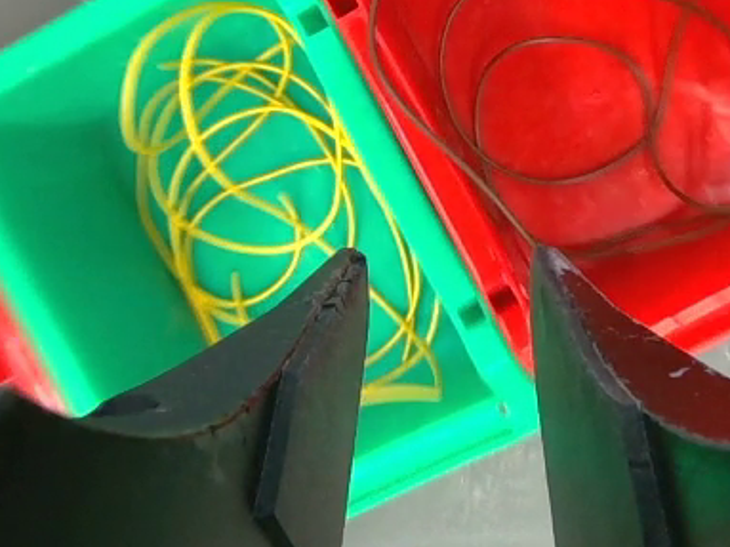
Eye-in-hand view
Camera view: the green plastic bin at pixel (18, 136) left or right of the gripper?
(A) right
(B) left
(B) left
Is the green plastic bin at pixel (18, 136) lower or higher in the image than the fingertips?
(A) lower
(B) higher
(B) higher
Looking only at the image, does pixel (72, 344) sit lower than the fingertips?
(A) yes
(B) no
(A) yes
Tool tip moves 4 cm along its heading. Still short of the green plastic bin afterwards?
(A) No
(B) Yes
(B) Yes
